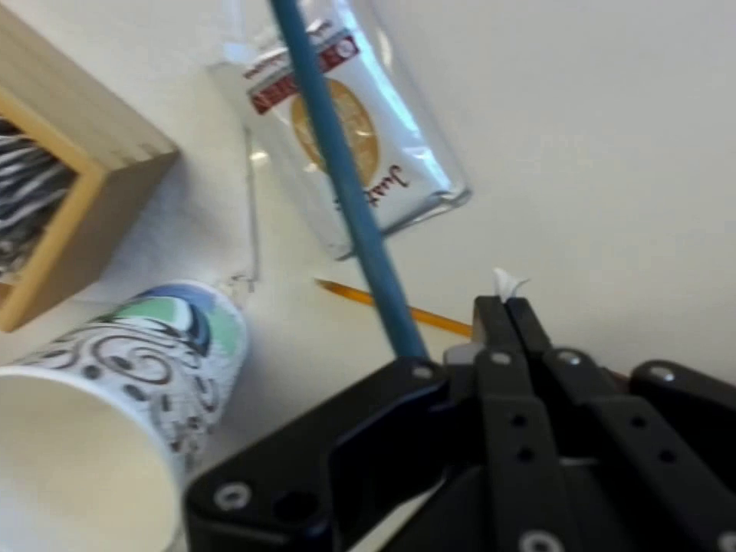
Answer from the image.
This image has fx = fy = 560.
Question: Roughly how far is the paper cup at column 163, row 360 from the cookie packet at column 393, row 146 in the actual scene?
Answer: 12.9 cm

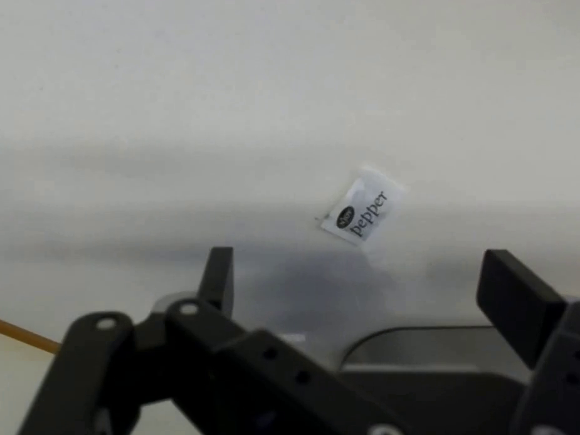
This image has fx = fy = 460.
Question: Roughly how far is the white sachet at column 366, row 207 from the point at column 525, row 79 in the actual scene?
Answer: 8.8 cm

